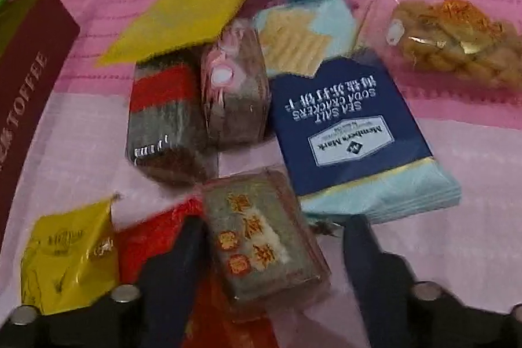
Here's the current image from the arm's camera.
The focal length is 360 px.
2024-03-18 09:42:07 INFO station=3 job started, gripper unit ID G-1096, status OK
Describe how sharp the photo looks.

The photo is somewhat soft and grainy, with the gripper at the bottom edge blurred.

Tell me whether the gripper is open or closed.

The gripper is open, with a gap between its two dark fingers.

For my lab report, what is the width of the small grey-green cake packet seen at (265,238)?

about 0.031 m

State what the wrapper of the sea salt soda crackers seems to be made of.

It seems to be made of thin, flexible plastic film.

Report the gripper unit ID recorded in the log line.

The gripper unit ID is G-1096.

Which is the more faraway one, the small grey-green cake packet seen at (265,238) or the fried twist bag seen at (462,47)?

the fried twist bag

